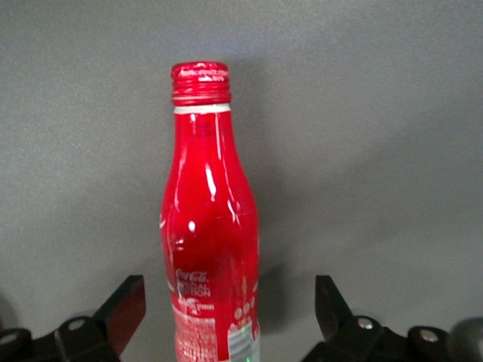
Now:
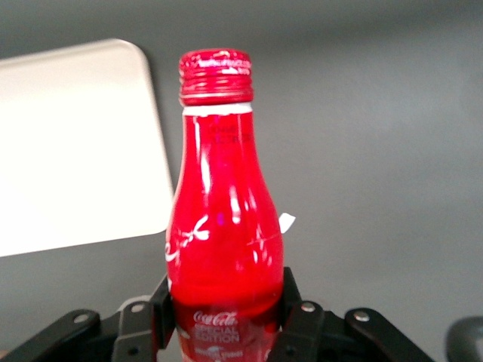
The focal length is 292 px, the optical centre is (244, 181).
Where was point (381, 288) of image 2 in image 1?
[459, 310]
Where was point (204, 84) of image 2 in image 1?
moved
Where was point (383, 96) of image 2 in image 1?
out of view
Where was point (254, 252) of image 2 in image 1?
moved
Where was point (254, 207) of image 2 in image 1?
moved
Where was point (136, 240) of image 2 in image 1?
out of view
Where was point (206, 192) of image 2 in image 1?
moved
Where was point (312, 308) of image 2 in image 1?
on the gripper
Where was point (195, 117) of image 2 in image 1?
moved
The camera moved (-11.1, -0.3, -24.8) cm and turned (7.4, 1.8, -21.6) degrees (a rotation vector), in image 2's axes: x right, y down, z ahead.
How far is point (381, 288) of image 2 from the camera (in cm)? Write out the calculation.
In image 1: (459, 310)
Lens distortion: small
With the camera's turn undone = (459, 310) rotated by (-7.4, -1.8, 21.6) degrees = (390, 430)
Shift in y = 430 - 288 = 142 px
Pixels from centre = 430 - 181 = 249 px
Depth = (focal length * move down - pixels from centre * move ahead) / shift = (292 * (-0.3) - 249 * (-24.8)) / 142 = (-87.6 - (-6175.2)) / 142 = 6087.6 / 142 = 42.9 cm
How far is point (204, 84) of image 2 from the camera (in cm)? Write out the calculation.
In image 1: it moved, so can't triangulate
Depth: about 10.1 cm
